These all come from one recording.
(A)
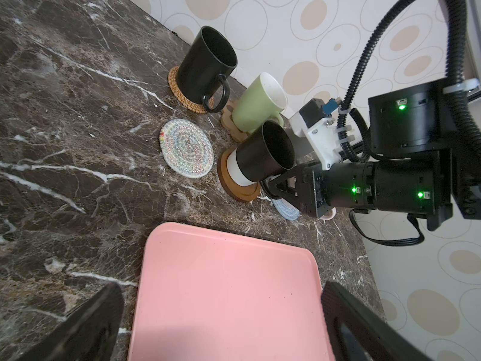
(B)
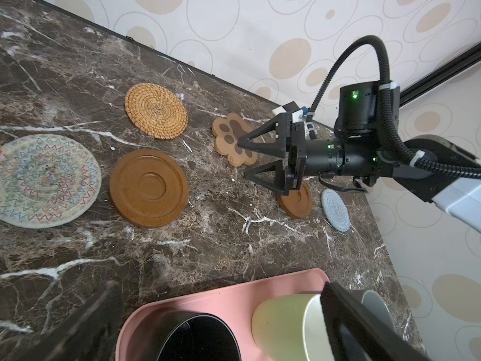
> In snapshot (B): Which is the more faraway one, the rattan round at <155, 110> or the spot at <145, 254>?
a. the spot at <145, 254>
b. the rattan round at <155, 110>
b
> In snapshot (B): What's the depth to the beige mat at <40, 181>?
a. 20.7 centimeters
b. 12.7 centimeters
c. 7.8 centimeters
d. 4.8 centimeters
a
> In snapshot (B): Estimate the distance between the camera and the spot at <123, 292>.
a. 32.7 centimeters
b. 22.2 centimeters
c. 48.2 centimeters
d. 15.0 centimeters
b
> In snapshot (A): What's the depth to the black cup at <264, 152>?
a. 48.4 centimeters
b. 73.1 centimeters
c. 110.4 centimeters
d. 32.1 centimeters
d
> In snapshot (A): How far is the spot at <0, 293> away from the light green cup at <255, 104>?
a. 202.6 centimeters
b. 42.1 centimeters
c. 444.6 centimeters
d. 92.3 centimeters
b
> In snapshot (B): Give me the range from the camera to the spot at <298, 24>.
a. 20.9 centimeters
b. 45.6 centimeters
b
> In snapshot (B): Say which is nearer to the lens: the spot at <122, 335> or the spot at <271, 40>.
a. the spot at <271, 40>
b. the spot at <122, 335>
b
